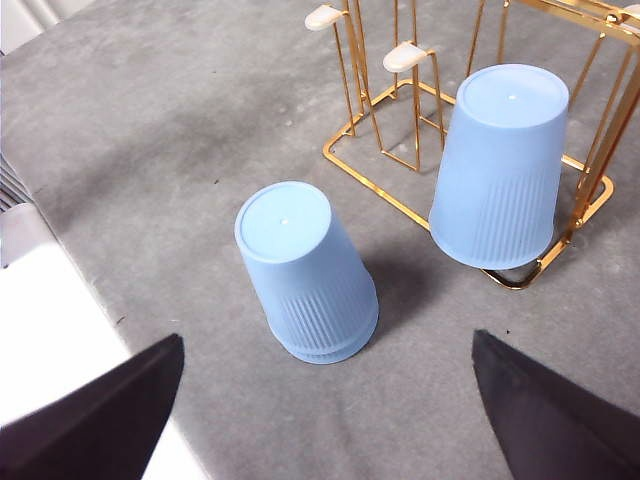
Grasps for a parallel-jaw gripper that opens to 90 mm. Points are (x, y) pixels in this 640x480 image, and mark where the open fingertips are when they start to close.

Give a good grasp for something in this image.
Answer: [[238, 293], [361, 230]]

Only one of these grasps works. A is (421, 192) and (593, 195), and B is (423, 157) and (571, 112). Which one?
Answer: B

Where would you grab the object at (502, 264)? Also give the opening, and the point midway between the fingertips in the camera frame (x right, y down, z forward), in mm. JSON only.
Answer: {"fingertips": [[427, 149], [581, 141]], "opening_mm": 83, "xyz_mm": [100, -54, 260]}

